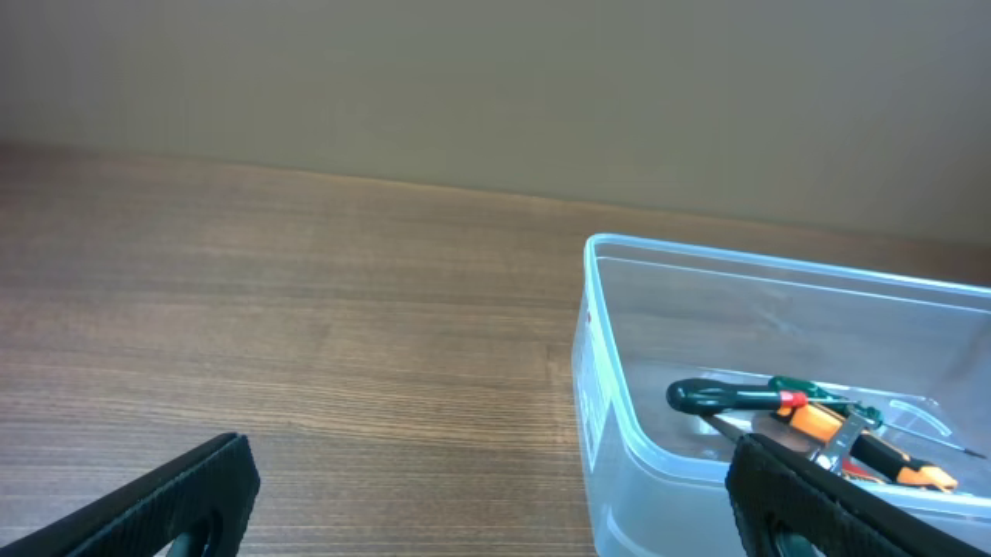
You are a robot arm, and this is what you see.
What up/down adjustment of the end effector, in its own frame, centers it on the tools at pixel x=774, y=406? down by 14.5 cm
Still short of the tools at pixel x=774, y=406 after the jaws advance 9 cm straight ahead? yes
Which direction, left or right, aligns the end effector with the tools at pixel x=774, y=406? right
